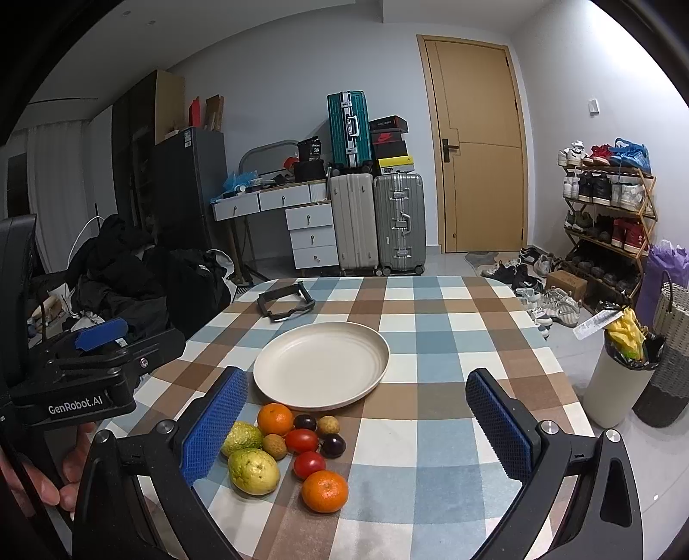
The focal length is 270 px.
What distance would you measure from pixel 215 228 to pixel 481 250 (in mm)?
2453

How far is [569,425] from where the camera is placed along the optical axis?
0.21 m

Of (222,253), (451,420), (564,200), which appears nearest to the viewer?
(451,420)

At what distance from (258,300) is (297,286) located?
11.1 centimetres

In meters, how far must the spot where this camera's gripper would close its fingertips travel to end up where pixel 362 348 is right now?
0.28

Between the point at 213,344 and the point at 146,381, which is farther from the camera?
the point at 213,344

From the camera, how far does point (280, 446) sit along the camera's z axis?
0.24m

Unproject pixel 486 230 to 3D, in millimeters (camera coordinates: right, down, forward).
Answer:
(1230, -652, 2262)

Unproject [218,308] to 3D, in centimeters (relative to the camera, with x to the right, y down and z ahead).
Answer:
(-52.9, 3.7, 90.3)

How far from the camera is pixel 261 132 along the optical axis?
1.97 metres

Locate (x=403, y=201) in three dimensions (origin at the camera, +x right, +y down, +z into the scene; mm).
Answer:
(314, -669, 1723)

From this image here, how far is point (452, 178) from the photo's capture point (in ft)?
6.84

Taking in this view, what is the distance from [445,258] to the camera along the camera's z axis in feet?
7.35

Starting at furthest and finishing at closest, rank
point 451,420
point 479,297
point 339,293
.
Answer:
point 339,293, point 479,297, point 451,420

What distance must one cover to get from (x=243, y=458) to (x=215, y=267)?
1.05 m

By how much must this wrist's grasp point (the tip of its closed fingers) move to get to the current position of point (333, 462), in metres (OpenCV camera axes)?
(-0.027, 0.134, 0.107)

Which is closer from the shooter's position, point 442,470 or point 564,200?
point 442,470

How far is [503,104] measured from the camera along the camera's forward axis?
1.69m

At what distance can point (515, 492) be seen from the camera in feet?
0.55

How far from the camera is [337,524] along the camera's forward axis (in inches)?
6.68

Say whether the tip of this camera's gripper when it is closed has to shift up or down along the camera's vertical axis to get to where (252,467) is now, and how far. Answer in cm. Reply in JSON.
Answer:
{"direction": "down", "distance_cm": 11.4}

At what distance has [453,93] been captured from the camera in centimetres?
172.0

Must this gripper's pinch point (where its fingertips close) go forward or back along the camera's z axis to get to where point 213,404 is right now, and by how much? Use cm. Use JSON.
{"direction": "back", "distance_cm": 4.9}

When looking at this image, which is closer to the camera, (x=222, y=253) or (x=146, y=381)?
(x=146, y=381)

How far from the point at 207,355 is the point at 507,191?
2.62 meters

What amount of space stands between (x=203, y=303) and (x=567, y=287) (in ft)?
5.83

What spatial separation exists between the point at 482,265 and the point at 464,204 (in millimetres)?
605
